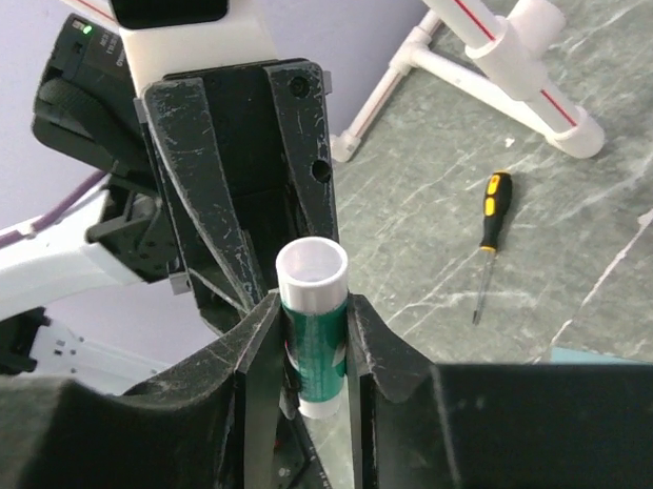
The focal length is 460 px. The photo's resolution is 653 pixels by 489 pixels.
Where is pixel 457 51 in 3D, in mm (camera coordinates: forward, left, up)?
(633, -183, 271)

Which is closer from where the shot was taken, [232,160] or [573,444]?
[573,444]

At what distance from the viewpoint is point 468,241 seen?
498 millimetres

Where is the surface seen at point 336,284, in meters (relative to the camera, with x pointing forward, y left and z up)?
(0.122, -0.003, -0.011)

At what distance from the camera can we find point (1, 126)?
0.605m

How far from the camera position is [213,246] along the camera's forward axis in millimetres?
162

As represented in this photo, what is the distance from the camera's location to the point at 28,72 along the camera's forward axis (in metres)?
0.591

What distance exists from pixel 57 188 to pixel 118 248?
0.448m

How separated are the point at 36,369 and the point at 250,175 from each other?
0.357 meters

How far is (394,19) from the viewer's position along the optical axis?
2.457 ft

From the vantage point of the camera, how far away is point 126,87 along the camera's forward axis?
0.763 feet

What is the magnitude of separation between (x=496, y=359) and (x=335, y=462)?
0.791 ft

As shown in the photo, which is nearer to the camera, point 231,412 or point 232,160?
point 231,412

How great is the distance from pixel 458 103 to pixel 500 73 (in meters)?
0.270

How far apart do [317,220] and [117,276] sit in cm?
21.1

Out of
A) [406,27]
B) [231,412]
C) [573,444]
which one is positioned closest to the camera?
[573,444]

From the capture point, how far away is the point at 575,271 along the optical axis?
39.0 cm

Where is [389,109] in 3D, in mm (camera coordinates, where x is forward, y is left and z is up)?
(719, -99, 213)

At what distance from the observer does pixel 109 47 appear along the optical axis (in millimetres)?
232

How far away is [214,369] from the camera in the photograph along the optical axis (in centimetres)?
8.4

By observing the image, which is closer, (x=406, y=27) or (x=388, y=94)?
(x=388, y=94)

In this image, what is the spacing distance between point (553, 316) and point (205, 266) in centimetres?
32.2

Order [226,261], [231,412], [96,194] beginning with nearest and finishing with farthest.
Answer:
[231,412]
[226,261]
[96,194]
